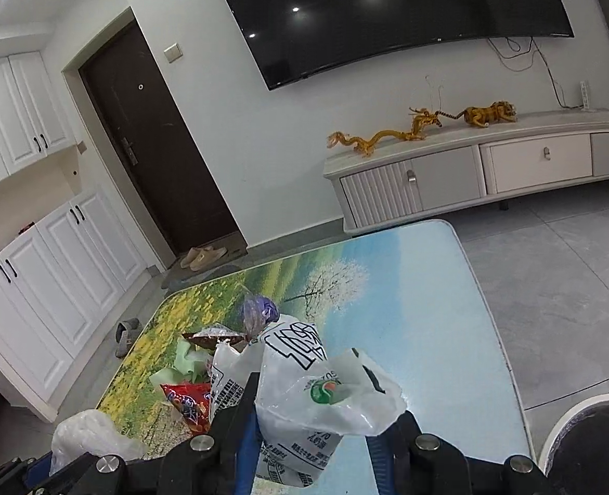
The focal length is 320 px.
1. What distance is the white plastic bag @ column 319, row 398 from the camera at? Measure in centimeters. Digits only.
9
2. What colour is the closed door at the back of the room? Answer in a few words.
Dark brown
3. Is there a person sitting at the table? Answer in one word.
No
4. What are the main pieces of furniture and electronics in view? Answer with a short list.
Table, television, TV cabinet, wall cupboards
